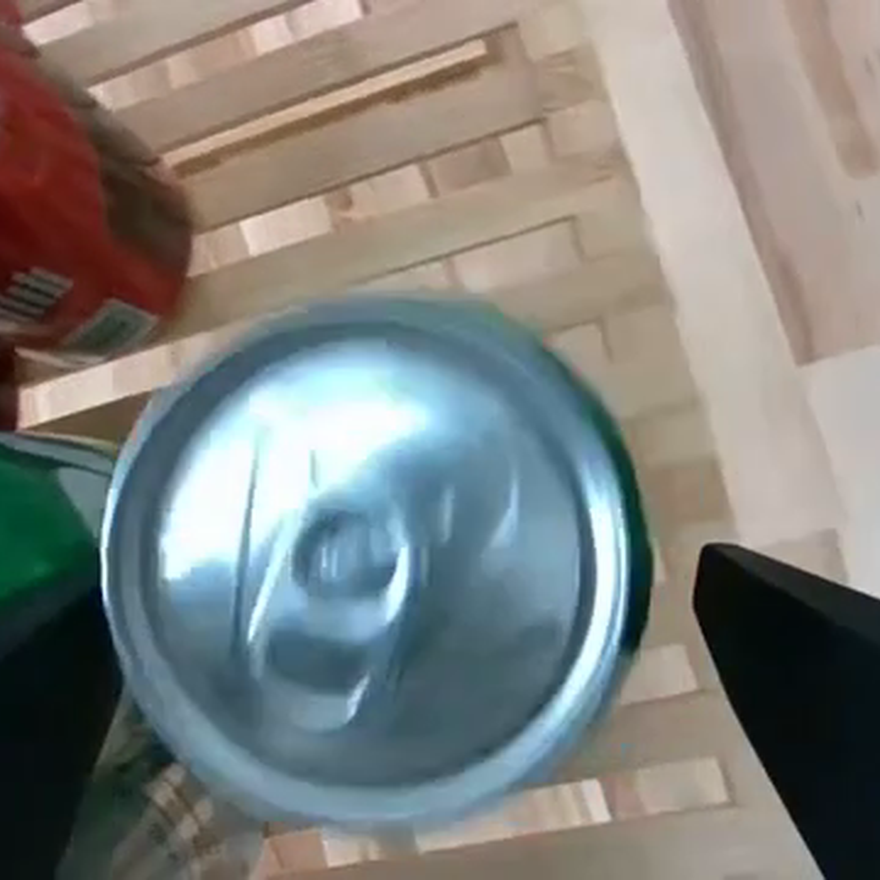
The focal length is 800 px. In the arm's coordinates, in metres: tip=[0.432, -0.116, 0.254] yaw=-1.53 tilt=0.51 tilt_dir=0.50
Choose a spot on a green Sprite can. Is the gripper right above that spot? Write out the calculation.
Green Sprite can: at (372, 548)
Spot straight below the gripper: (425, 584)
Offset right in the image ≈ -0.001 m
Offset up in the image ≈ 0.006 m
Image right, in the arm's axes = (cos(yaw), sin(yaw)) = (cos(-1.53), sin(-1.53)) = (0.041, -0.999)
Image up, in the arm's axes = (-sin(yaw), cos(yaw)) = (0.999, 0.041)
Move = offset right × image right + offset up × image up = -0.001 × (0.041, -0.999) + 0.006 × (0.999, 0.041) = (0.006, 0.001) m
New position = tip + move = (0.432, -0.116) + (0.006, 0.001) = (0.438, -0.115) m
Distance to move = √(0.006² + 0.001²) = 0.006 m
Lined up (within 0.02 m)? 0.006 < 0.02, so yes
